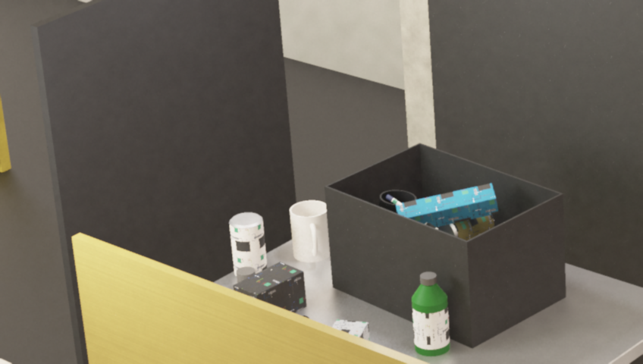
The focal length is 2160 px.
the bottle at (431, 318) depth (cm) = 394
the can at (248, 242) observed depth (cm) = 426
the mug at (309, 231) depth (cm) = 433
